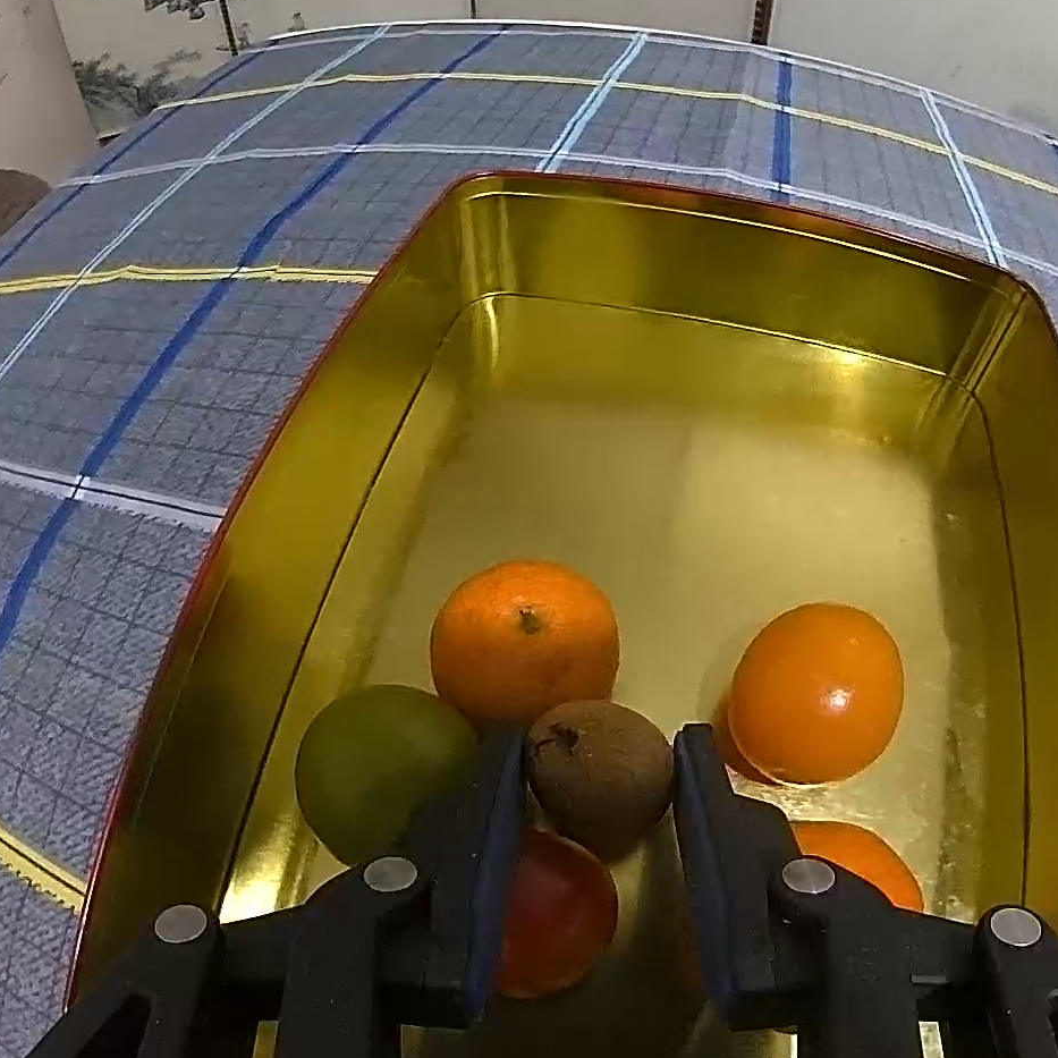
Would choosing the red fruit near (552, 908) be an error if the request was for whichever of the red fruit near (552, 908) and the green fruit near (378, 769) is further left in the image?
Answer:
yes
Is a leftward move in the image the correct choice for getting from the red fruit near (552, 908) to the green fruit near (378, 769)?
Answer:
yes
